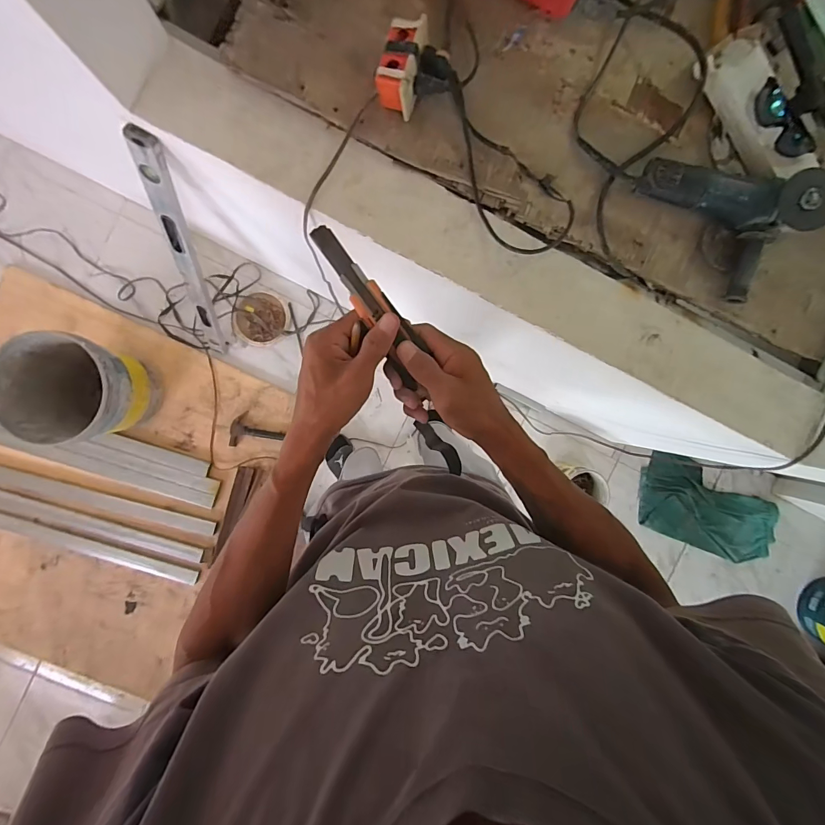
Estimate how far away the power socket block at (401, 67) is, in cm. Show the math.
Endpoints: (424, 14), (404, 121)
True span ~ 17.2 cm
Apparent span = sqrt((424 - 404)**2 + (121 - 14)**2) = 109 px
Focal length ~ 390 px
Depth = focal length * true span / apparent span = 390 * 17.2 / 109 = 61.5 cm
